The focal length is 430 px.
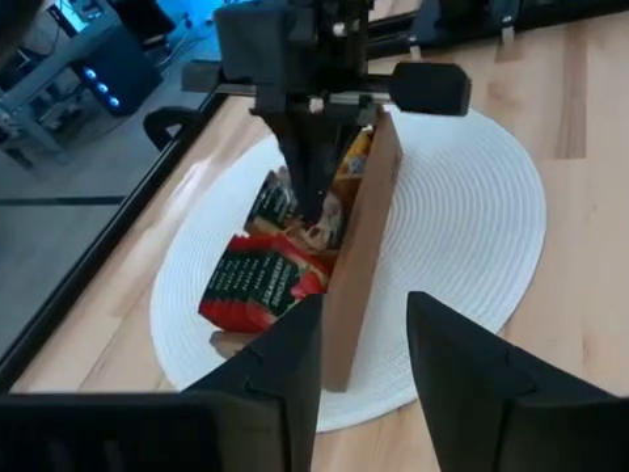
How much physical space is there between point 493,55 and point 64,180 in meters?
3.14

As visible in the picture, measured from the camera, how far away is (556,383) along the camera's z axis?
6.0cm

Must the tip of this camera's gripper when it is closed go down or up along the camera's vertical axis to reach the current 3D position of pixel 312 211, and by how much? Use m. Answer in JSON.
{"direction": "up", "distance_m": 0.037}

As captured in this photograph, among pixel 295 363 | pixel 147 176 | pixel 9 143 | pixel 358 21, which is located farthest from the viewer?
pixel 9 143

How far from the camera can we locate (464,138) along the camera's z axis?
15.53 inches

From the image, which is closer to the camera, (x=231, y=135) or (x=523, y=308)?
(x=523, y=308)

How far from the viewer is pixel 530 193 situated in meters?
0.33

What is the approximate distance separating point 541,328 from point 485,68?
312mm

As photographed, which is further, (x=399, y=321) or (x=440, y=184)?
(x=440, y=184)

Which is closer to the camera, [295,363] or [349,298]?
[295,363]

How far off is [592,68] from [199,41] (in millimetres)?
3651

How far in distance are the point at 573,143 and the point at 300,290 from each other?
10.07 inches

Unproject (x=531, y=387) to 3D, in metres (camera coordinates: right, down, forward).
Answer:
(0.031, 0.022, 0.059)

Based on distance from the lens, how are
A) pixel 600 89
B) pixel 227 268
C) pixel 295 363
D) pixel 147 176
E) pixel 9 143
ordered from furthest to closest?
pixel 9 143 > pixel 147 176 > pixel 600 89 > pixel 227 268 > pixel 295 363

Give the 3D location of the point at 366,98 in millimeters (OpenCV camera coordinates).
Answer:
(31, -82, 253)

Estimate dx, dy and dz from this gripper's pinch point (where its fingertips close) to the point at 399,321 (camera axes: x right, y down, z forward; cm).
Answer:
(4.7, 4.1, 19.2)

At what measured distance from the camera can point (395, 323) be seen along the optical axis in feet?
0.99

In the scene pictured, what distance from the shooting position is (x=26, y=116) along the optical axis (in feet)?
9.78

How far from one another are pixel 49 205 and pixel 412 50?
2.93 m

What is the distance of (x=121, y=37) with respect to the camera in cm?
309.3

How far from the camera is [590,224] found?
11.41 inches

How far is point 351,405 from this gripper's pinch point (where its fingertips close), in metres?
0.19

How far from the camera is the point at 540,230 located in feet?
0.99

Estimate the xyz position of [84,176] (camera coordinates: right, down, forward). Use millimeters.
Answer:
(-1524, -395, 2860)

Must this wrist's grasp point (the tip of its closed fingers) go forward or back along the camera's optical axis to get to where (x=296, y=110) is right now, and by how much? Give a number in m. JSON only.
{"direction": "forward", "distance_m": 0.151}

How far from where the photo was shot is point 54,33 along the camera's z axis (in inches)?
114.02

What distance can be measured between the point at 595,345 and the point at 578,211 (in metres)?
0.10
